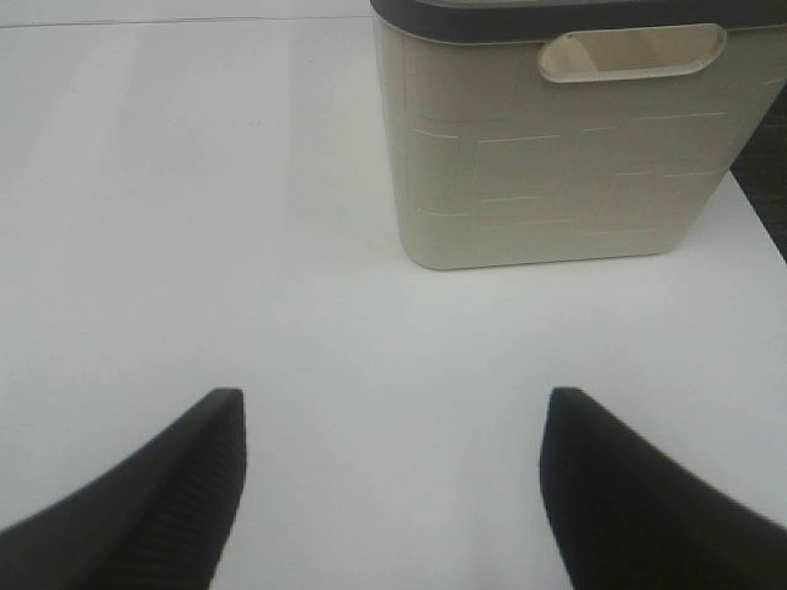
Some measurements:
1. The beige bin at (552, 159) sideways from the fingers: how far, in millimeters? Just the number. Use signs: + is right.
98
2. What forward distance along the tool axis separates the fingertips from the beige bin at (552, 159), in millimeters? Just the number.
258
